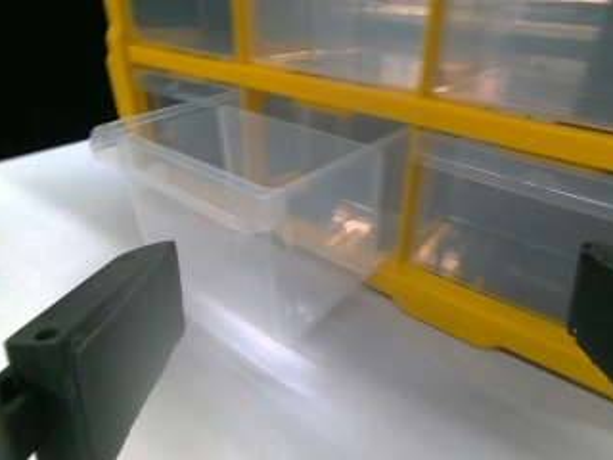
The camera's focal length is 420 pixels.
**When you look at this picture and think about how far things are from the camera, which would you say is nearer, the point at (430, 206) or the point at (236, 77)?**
the point at (430, 206)

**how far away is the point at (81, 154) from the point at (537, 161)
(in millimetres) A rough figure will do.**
436 mm

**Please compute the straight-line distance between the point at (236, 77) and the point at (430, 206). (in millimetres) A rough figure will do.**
141 mm

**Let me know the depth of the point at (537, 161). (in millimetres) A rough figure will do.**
164 mm

